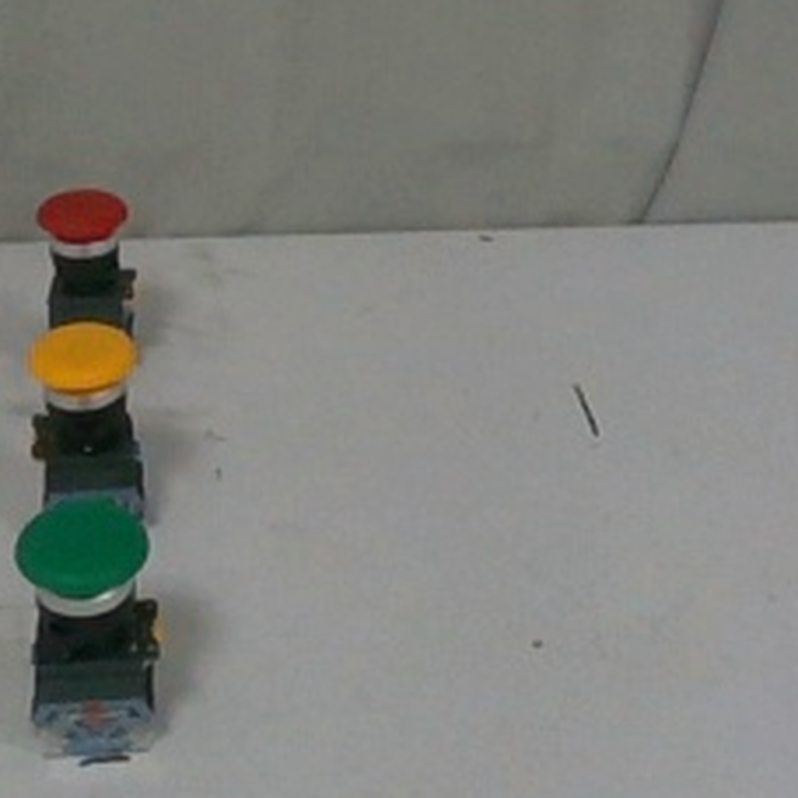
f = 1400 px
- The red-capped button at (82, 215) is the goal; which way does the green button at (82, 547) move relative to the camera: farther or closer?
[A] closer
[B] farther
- B
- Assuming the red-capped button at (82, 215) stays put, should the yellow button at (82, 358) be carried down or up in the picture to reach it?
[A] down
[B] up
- B
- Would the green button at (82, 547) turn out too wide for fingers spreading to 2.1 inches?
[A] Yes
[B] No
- B
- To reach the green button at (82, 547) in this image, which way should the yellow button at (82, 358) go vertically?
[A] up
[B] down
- B
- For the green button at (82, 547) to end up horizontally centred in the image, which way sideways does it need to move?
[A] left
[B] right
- B
